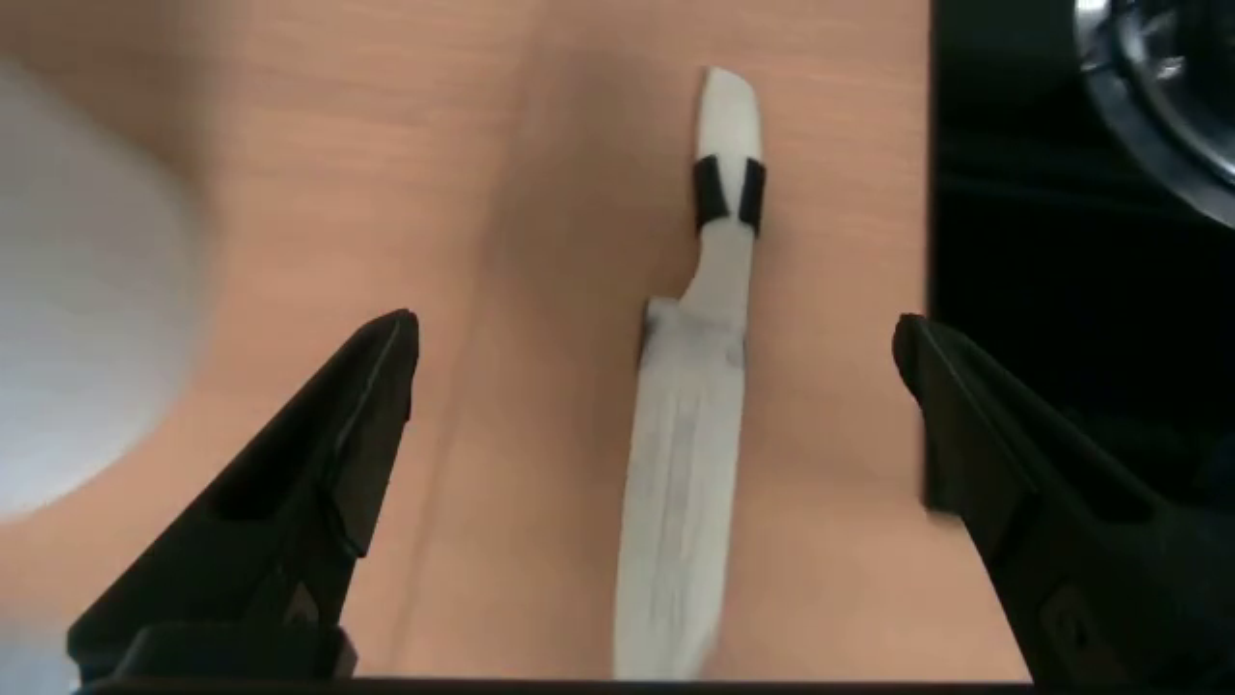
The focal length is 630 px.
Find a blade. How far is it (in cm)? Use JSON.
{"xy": [691, 365], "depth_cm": 26.0}
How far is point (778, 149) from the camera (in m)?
0.314
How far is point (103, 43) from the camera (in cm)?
33.7
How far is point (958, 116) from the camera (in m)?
0.315
